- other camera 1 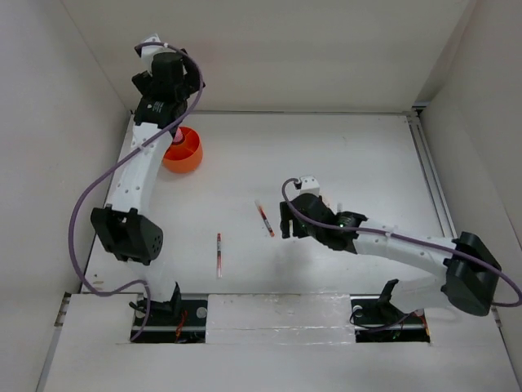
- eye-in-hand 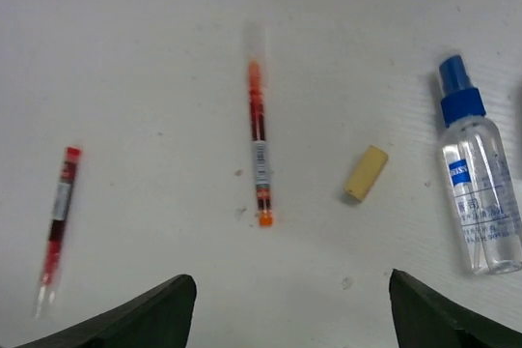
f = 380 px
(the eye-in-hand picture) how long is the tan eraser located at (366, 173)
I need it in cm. 3.5
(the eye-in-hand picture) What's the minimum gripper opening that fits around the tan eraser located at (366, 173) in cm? 1.5
